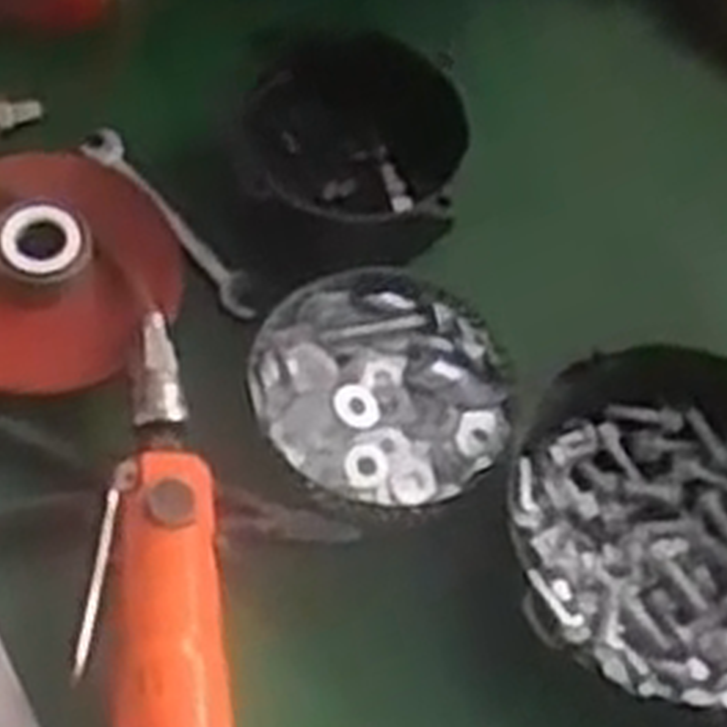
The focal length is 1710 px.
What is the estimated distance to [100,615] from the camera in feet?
2.011

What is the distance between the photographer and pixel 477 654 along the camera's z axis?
0.633m

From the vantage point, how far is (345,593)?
0.653 meters

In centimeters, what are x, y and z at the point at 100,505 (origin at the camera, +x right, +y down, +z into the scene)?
(-9.8, 5.3, 63.8)

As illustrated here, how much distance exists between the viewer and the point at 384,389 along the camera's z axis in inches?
27.18

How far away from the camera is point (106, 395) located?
66.5 cm

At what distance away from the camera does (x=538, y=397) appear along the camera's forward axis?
66.9 centimetres

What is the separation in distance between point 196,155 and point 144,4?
8.1cm

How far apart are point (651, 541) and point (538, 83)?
20.4 centimetres

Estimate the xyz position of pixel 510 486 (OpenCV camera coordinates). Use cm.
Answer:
(5.4, 4.5, 65.0)

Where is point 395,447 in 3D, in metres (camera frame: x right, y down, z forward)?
(0.012, 0.032, 0.680)

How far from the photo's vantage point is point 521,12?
74.1 centimetres

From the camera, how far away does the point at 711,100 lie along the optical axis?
76.5 centimetres

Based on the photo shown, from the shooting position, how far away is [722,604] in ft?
2.153

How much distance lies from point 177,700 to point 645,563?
0.187 metres

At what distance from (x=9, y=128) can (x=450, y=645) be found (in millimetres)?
284

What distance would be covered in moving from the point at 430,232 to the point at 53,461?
0.180m

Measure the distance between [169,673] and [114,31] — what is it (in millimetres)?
302
